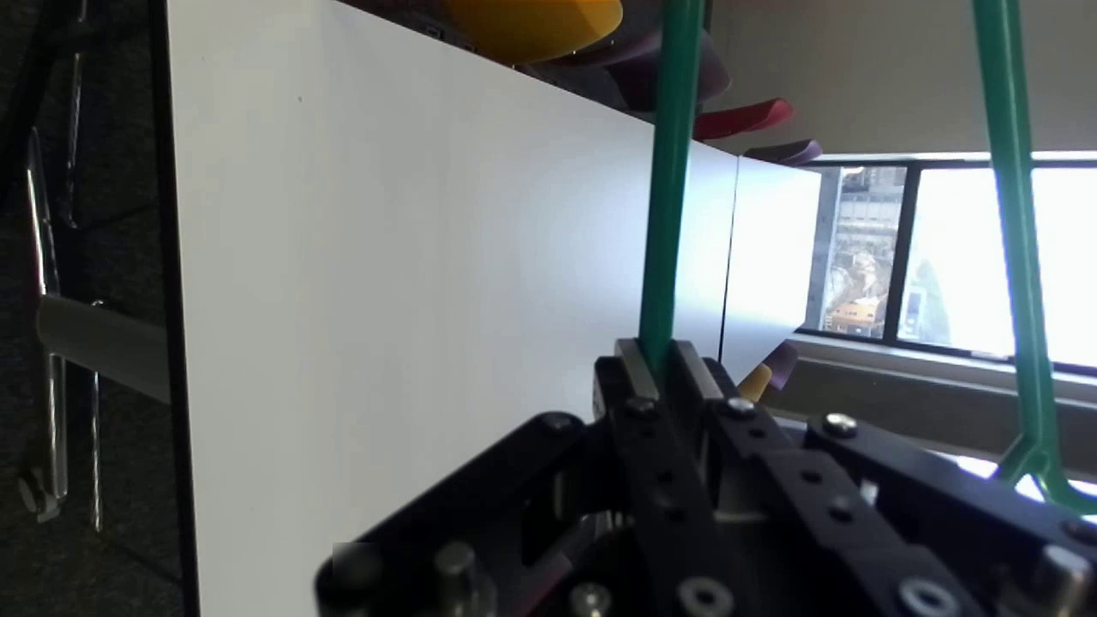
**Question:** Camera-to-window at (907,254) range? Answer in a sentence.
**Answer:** The photo places the window at (907,254) at a depth of 316.2 cm.

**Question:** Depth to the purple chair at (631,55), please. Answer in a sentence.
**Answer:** The distance between the lens and the purple chair at (631,55) is 115.3 cm.

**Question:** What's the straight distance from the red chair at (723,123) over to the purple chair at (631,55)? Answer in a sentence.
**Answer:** The estimated distance from the purple chair at (631,55) to the red chair at (723,123) is 85.4 cm.

